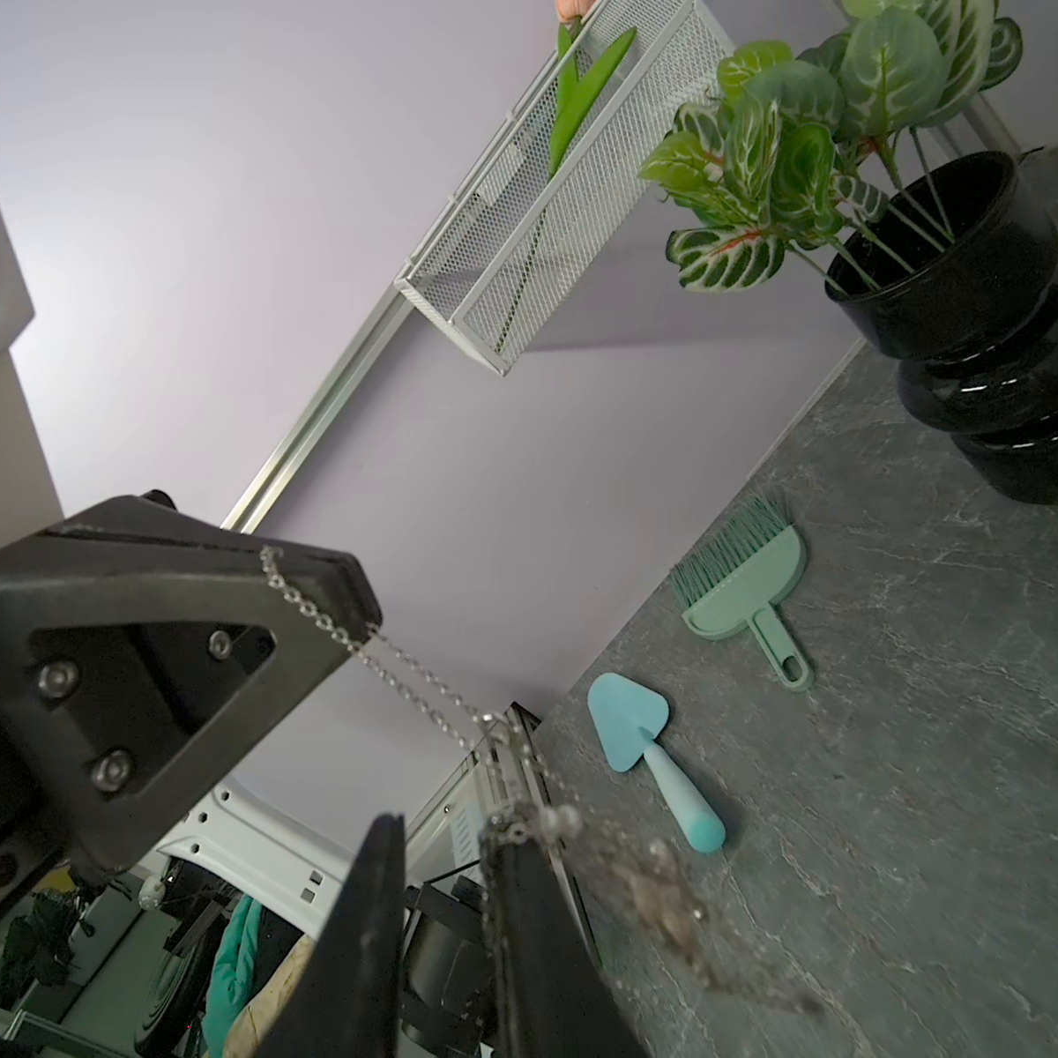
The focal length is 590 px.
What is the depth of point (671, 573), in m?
0.603
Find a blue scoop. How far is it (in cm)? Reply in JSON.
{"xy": [629, 711], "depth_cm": 53.3}
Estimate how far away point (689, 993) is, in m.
0.369
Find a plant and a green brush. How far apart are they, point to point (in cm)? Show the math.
Plant: at (758, 160), depth: about 31.0 cm
Green brush: at (741, 575), depth: about 52.0 cm
Difference across the image: about 24.2 cm
Depth difference = 52.0 - 31.0 = 21.0 cm
Straight-line distance = sqrt(difference across the image^2 + depth difference^2) = sqrt(24.2^2 + 21.0^2) = 32.0 cm
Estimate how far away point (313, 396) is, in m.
0.565
